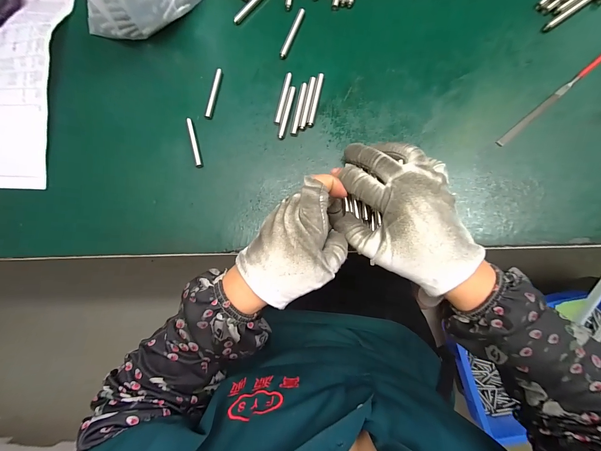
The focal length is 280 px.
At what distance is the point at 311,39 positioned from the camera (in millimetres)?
308

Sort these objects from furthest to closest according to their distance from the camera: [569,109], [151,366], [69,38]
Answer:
[69,38] > [569,109] > [151,366]

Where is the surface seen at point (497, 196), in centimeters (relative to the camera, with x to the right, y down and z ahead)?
(19.0, -2.8, 26.7)

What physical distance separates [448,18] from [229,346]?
39.5 centimetres

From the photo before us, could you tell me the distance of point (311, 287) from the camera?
224 mm

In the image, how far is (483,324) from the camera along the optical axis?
0.215 metres

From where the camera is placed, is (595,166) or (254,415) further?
(595,166)

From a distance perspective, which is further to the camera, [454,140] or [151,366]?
[454,140]

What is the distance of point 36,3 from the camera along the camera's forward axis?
1.196 feet

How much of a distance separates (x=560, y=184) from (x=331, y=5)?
0.299 meters

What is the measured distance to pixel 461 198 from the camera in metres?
0.271

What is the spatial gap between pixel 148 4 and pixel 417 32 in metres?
0.292

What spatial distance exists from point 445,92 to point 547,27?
0.375ft

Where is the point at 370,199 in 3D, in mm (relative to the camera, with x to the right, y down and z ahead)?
(59, -22, 233)

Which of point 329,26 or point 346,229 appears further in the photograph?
point 329,26

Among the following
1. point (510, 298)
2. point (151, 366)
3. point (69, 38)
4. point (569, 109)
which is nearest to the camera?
point (510, 298)

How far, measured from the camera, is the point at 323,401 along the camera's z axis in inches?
9.02

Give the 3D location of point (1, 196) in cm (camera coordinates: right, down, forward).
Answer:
(-35.6, -3.4, 33.0)

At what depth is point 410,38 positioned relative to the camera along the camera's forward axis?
0.297 metres

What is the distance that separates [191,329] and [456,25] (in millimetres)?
398

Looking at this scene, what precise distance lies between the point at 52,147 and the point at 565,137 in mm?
560

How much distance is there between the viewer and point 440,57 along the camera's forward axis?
0.950ft

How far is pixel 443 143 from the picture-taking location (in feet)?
0.915
